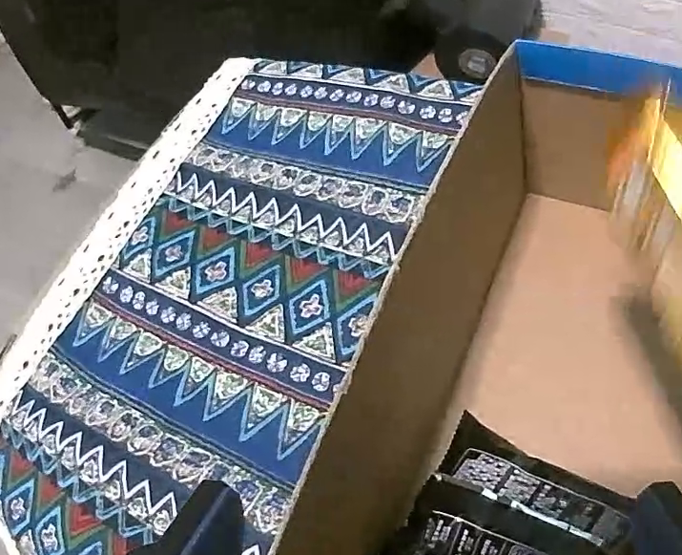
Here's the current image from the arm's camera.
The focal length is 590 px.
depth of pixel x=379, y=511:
221 mm
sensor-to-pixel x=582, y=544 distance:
195 mm
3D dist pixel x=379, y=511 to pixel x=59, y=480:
195 mm
